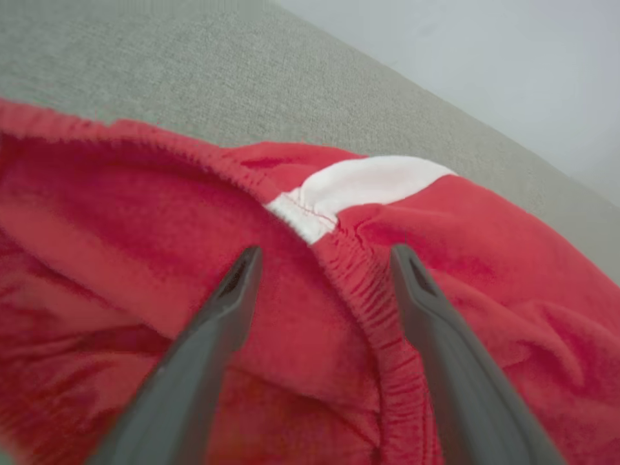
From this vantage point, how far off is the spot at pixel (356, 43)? 42.6 cm.
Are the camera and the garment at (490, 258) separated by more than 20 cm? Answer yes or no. No.
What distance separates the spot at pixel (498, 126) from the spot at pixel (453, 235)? 47.8 cm.
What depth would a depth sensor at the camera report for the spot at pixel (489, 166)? 26.9 cm.
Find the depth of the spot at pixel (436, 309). 7.7 cm.
